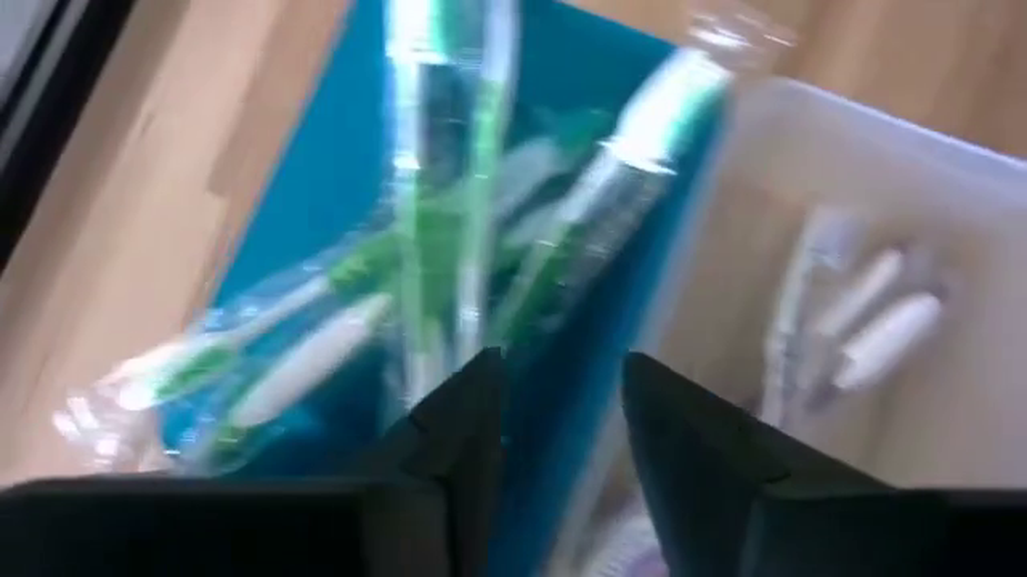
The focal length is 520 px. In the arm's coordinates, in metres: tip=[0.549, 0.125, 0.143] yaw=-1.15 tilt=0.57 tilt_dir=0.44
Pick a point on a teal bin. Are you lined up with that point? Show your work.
Teal bin: at (340, 169)
Spot straight below the gripper: (550, 392)
Gap right in the image ≈ -0.068 m
Gap up in the image ≈ 0.070 m
Image right, in the arm's axes = (cos(yaw), sin(yaw)) = (cos(-1.15), sin(-1.15)) = (0.408, -0.913)
Image up, in the arm's axes = (-sin(yaw), cos(yaw)) = (0.913, 0.408)
Move = gap right × image right + gap up × image up = -0.068 × (0.408, -0.913) + 0.070 × (0.913, 0.408) = (0.036, 0.091) m
New position = tip + move = (0.549, 0.125) + (0.036, 0.091) = (0.585, 0.216) m
Length of the move = √(0.036² + 0.091²) = 0.098 m
Lined up (within 0.02 m)? 0.098 ≥ 0.02, so no
